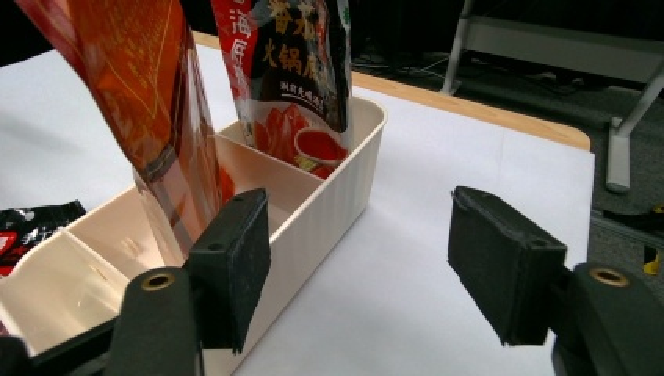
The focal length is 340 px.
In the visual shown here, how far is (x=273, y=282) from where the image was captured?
0.19 metres

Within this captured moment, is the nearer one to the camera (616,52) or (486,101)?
(616,52)

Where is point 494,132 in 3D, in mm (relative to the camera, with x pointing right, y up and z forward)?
(185, 63, 386)

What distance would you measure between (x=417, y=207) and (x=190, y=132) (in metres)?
0.22

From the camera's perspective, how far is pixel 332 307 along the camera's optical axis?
0.24 metres

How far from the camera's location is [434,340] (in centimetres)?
22.2

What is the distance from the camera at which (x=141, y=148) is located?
95 mm

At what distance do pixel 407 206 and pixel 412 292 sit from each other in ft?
0.28

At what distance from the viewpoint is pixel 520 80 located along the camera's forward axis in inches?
72.95

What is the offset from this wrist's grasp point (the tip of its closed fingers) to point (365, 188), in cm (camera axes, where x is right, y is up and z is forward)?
(1.8, 0.6, 15.6)

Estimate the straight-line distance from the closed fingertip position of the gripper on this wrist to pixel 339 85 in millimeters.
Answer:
98

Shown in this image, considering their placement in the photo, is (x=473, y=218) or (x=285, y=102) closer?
(x=473, y=218)

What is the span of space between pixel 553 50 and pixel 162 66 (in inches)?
68.22

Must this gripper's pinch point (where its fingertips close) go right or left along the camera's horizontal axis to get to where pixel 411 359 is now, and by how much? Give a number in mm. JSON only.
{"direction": "right", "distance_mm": 41}

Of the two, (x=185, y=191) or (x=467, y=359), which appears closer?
(x=185, y=191)

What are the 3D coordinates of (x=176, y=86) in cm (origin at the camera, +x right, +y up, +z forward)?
(-6.0, 3.9, 13.2)

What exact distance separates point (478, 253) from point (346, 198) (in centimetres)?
15.3

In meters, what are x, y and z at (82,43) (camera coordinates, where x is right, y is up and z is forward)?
(-0.053, 0.031, 0.072)

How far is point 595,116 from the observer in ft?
5.25

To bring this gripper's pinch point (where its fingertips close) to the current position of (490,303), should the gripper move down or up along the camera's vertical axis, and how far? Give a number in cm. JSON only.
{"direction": "down", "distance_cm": 2.1}

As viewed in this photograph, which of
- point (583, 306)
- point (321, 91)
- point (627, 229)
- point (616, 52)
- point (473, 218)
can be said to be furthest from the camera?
point (616, 52)

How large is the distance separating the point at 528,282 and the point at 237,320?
6.1 centimetres

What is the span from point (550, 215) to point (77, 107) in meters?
0.55

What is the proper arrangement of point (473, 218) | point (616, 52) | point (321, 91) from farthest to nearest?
point (616, 52) > point (321, 91) > point (473, 218)

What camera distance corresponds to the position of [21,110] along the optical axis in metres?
0.42

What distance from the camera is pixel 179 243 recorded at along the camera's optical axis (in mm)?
121

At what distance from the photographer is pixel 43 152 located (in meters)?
0.36
